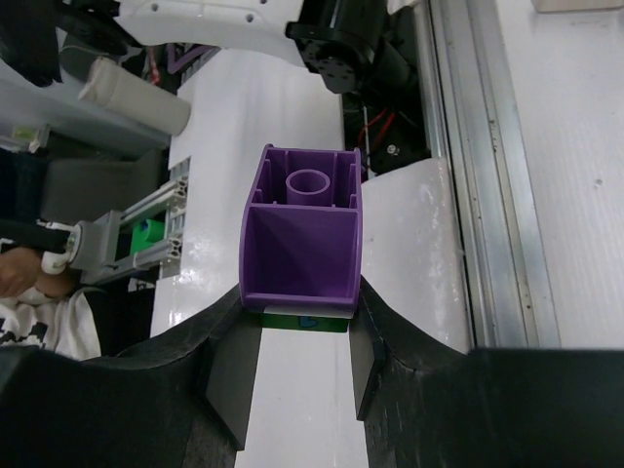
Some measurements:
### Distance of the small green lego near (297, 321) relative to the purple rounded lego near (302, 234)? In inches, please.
1.2 in.

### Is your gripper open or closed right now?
Closed on a purple brick.

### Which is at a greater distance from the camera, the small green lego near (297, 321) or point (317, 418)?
Point (317, 418).

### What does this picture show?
It shows a robot gripper holding a purple toy brick over a white table, with another robot arm nearby.

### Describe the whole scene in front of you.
My two dark gripper fingers are holding a purple toy brick with a green piece beneath it, above a white tabletop with a metal rail running along it. A white and black robot arm reaches in at the top. On the left, beyond the table edge, part of a person and some other equipment can be seen.

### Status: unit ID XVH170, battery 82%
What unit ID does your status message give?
The unit ID is XVH170.

